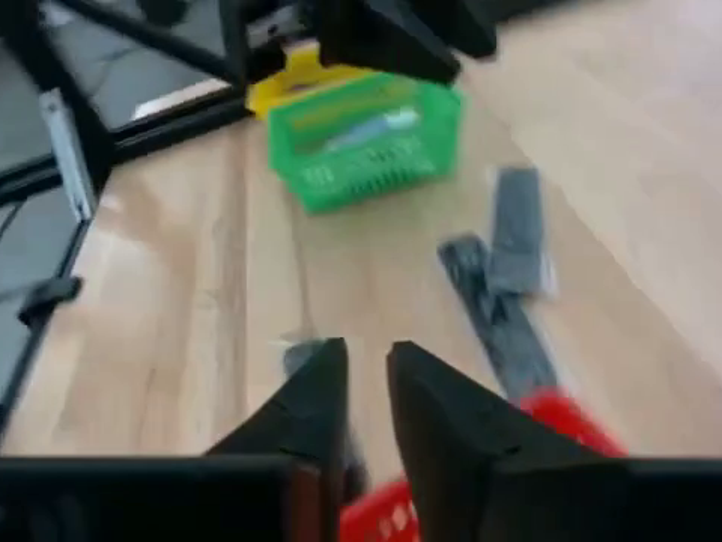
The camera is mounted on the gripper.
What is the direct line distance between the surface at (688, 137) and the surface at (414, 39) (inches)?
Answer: I'd say 8.3 in.
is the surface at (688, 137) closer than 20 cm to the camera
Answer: nope
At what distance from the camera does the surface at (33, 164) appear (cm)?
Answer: Close to 59.6 cm.
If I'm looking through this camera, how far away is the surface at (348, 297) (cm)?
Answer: It's roughly 32.6 cm from the lens.
